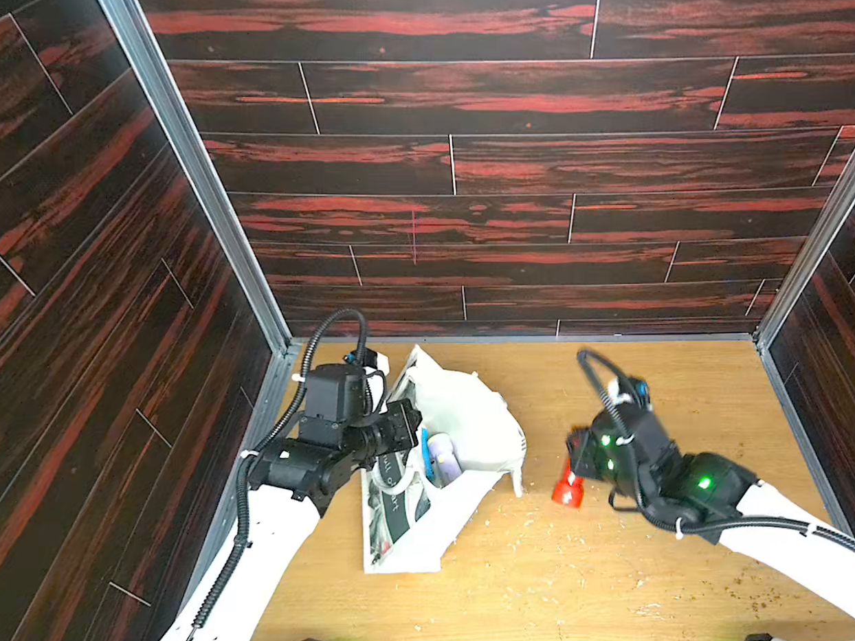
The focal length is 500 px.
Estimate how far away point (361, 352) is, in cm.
64.6
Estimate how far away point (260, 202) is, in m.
0.978
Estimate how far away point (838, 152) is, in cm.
90.1
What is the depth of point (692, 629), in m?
0.814
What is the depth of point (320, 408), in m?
0.551
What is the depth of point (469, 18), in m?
0.729
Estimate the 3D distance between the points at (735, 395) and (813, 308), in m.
0.238
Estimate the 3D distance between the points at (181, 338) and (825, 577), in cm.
97.3
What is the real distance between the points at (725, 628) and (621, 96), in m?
0.888
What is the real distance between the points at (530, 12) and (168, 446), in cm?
88.7
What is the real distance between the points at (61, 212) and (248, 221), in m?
0.384
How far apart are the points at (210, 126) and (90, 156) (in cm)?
21.7
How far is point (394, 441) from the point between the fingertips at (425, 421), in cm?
10.9
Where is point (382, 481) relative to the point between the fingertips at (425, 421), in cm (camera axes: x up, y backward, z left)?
-10.2, -5.5, 7.7
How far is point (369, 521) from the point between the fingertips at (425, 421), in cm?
23.8
